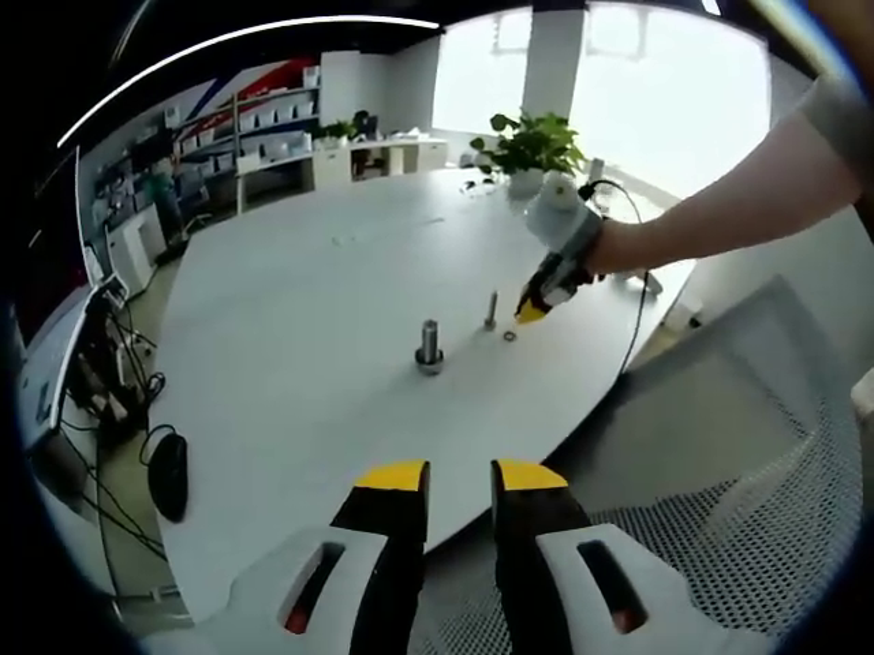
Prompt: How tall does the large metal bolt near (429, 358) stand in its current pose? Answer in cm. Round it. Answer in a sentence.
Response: In this pose, the height of the large metal bolt near (429, 358) is 7 cm.

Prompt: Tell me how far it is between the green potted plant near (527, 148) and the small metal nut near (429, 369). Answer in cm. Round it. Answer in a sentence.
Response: Measured point to point, the green potted plant near (527, 148) and the small metal nut near (429, 369) are 89 cm apart.

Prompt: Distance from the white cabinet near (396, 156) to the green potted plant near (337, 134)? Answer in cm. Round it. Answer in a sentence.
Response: A straight line from the green potted plant near (337, 134) to the white cabinet near (396, 156) would be 85 cm long.

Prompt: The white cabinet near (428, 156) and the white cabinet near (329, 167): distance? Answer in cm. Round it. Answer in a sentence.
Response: From the white cabinet near (428, 156) to the white cabinet near (329, 167) it is 112 cm.

